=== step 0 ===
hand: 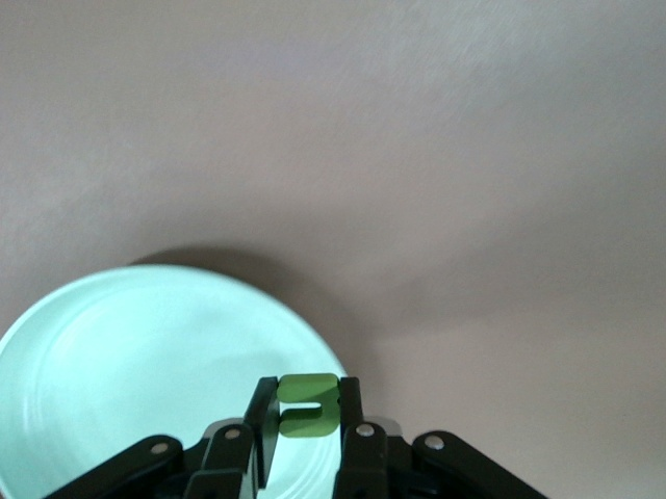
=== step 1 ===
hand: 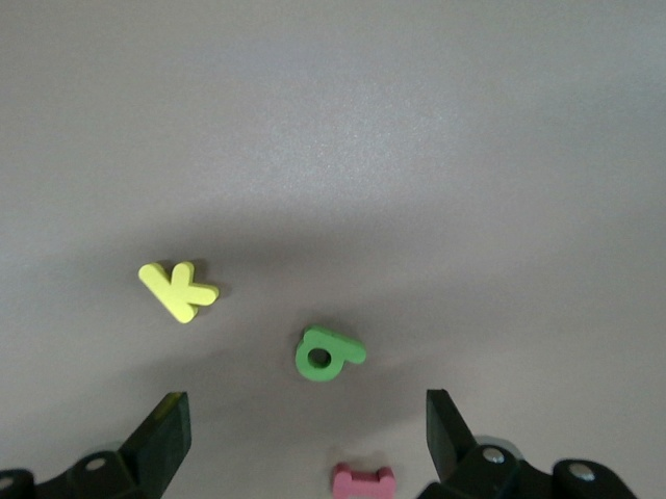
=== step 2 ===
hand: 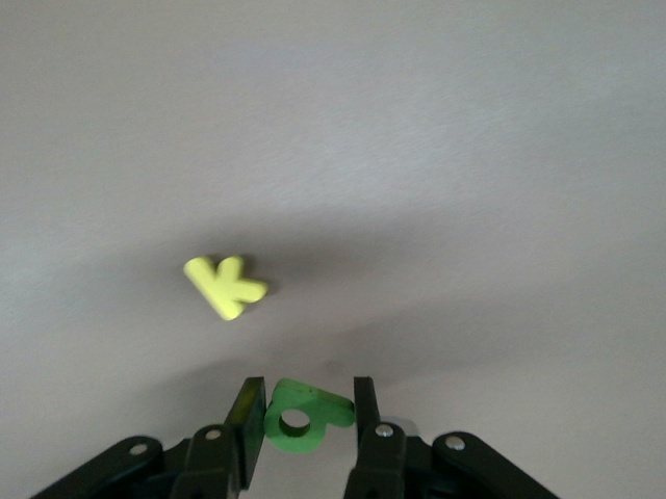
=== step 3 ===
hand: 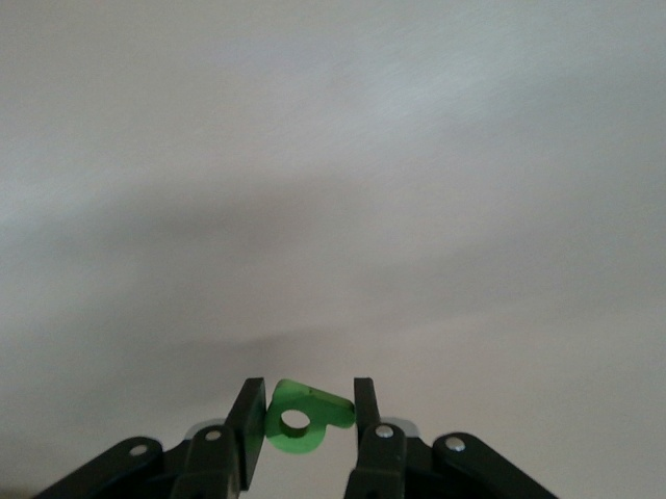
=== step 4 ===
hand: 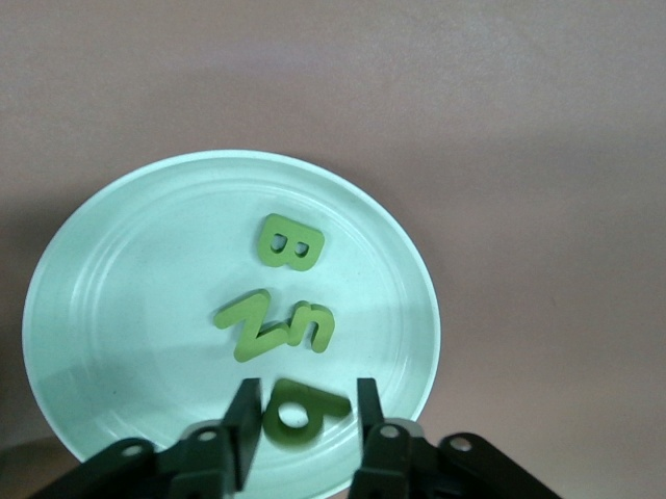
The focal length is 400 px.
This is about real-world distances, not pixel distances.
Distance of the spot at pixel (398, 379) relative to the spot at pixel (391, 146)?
About 5.0 inches.
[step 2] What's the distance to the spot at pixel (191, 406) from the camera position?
About 7.7 inches.
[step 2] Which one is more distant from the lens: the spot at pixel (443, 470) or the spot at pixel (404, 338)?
The spot at pixel (404, 338).
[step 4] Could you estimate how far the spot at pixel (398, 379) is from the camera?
About 8.8 inches.
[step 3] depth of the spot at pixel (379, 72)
About 8.5 inches.
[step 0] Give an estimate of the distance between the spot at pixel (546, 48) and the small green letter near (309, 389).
About 7.6 inches.
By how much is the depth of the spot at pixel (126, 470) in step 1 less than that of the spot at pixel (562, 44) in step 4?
4.0 inches.
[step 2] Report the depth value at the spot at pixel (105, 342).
About 7.6 inches.
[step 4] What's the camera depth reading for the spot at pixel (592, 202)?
About 9.0 inches.
